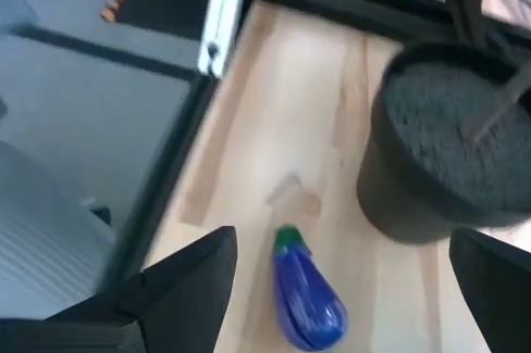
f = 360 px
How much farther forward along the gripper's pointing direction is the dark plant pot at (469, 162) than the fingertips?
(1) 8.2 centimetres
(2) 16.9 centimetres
(1) 8.2 centimetres
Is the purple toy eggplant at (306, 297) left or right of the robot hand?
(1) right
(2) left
(2) left
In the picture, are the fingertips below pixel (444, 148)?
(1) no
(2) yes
(2) yes
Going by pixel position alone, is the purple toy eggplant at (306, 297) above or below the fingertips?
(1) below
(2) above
(1) below
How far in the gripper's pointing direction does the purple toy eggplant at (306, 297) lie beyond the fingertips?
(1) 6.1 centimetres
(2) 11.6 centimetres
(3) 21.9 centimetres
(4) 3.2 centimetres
(1) 6.1 centimetres
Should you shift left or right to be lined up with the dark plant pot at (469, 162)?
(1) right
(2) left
(1) right
